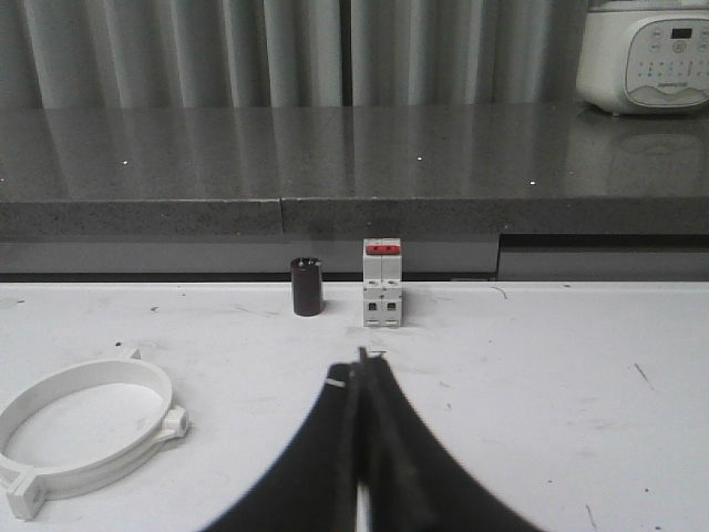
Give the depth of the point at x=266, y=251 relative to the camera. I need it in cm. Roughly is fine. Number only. 60
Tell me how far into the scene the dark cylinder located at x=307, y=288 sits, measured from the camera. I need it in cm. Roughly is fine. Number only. 52
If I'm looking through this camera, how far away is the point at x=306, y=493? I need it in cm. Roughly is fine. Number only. 7
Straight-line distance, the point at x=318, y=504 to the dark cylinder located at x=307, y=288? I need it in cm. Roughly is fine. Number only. 45
